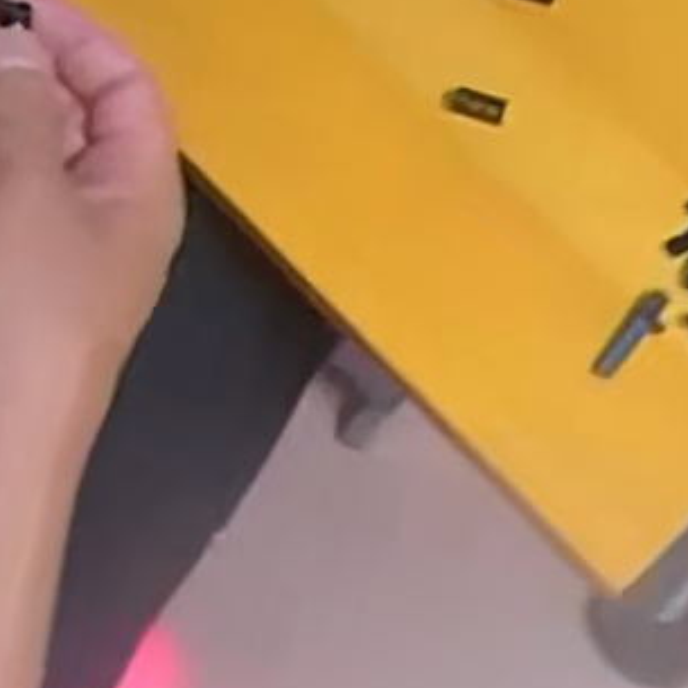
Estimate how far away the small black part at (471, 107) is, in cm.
50.2
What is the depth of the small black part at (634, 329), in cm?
46.8
